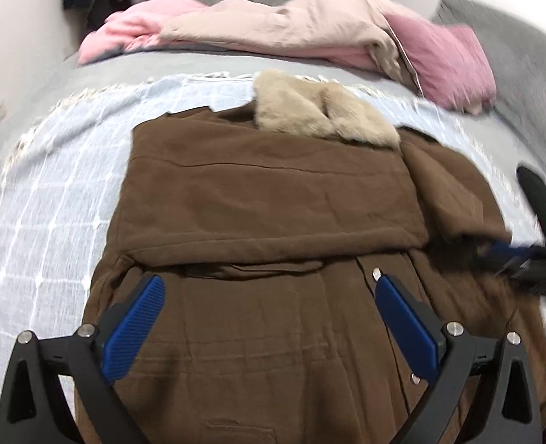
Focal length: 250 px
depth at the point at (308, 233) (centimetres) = 25
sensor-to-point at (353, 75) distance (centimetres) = 65
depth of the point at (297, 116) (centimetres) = 32
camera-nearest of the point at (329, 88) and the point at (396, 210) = point at (396, 210)
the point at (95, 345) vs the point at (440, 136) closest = point at (95, 345)
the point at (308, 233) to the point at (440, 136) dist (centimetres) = 51
